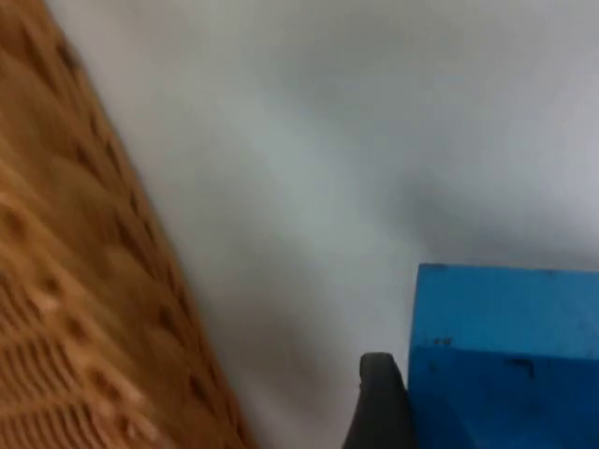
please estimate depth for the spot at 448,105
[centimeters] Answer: 14.0 cm
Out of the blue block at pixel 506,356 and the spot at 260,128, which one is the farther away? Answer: The spot at 260,128
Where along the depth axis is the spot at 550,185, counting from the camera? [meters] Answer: 0.140 m
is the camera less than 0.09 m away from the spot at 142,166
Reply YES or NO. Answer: NO
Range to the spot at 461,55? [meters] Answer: 0.135 m
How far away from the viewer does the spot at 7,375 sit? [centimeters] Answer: 19.5 cm
